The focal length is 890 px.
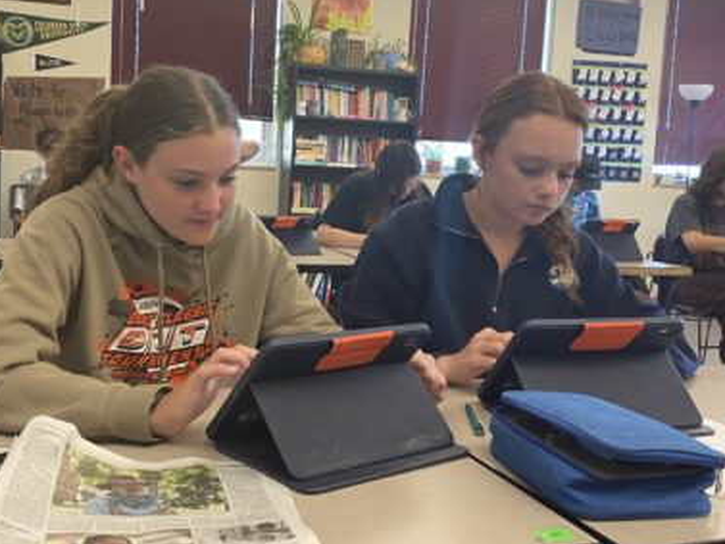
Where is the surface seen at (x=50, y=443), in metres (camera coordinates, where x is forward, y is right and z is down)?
(1.02, -0.36, 0.20)

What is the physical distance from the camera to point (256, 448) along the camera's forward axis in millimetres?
1085

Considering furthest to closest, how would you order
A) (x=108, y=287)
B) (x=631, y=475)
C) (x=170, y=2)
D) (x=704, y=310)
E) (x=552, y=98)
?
(x=170, y=2) → (x=704, y=310) → (x=552, y=98) → (x=108, y=287) → (x=631, y=475)

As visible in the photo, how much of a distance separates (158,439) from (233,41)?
5701mm

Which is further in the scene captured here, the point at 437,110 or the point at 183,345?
the point at 437,110

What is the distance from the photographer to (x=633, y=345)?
134 cm

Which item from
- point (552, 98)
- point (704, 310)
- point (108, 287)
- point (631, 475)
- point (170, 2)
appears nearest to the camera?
point (631, 475)

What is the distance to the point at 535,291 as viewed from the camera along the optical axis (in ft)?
5.83

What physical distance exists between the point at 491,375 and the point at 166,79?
2.33 ft

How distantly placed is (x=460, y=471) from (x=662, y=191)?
7112mm

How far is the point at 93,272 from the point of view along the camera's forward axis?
4.41 ft

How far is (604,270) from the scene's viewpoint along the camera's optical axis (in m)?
1.84

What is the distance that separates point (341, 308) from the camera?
70.6 inches

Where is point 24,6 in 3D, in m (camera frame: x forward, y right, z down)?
(5.89, -2.32, -1.82)

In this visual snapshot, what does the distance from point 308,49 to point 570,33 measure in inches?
89.6

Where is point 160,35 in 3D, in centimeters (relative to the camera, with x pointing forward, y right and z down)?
(627, -145, -171)

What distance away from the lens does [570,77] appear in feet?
23.8

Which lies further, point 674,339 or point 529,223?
point 529,223

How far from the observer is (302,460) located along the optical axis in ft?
3.31

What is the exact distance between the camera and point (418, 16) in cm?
682

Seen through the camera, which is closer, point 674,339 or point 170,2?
point 674,339

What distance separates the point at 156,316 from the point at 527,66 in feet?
20.7

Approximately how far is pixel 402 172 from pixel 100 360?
10.1 feet
